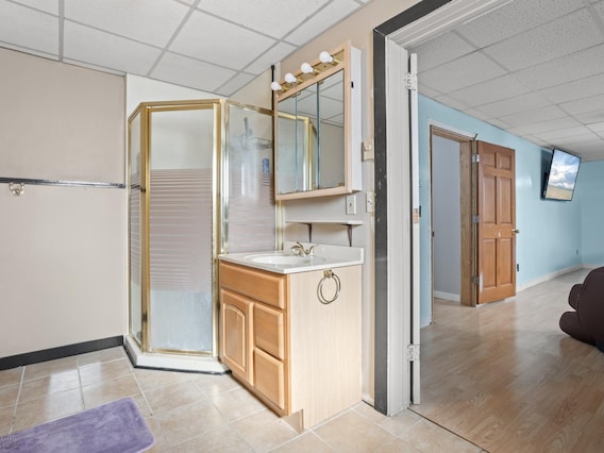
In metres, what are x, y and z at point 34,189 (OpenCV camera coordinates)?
(-2.06, -0.28, 2.57)

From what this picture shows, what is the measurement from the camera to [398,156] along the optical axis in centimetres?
191

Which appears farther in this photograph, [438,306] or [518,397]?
[438,306]

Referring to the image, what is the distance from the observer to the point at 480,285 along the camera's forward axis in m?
4.01

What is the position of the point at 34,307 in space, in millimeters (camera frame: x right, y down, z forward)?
(-2058, 626, 2564)

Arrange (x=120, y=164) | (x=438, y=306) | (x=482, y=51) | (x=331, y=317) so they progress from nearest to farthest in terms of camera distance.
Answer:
(x=331, y=317) < (x=482, y=51) < (x=120, y=164) < (x=438, y=306)

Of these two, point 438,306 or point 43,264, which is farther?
point 438,306

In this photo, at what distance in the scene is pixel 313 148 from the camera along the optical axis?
91.5 inches

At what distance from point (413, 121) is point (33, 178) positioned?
279cm

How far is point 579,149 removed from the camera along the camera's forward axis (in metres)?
5.81

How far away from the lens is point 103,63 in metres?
2.68

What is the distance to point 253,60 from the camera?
2657 mm

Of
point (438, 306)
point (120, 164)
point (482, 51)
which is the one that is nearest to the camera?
point (482, 51)

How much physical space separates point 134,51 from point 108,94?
56 centimetres

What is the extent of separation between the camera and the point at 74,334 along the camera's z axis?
272 cm

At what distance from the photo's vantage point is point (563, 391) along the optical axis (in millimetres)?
2123

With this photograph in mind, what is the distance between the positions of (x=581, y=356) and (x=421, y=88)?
258 cm

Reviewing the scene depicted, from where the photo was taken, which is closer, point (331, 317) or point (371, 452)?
point (371, 452)

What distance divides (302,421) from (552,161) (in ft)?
19.3

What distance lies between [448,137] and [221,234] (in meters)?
2.88

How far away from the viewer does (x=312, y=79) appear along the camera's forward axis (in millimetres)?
2222

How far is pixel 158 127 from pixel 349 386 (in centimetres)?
225

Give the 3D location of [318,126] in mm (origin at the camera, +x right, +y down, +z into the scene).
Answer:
(110, -673, 2255)
